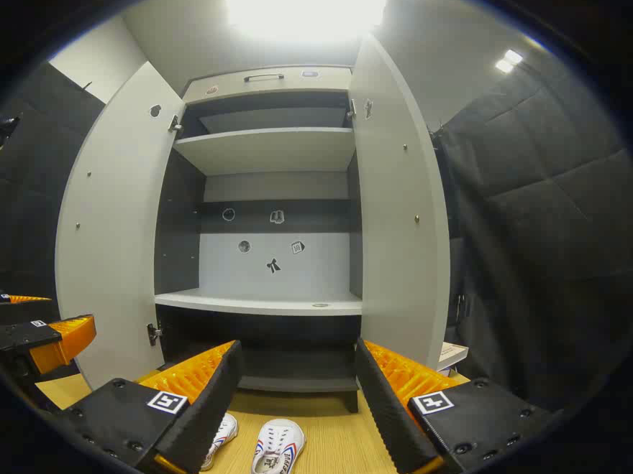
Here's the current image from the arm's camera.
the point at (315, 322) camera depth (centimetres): 65.7
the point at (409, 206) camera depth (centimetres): 22.9
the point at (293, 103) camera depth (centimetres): 57.1
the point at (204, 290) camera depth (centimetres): 67.9
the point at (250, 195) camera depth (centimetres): 73.4
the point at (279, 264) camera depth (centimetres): 70.8
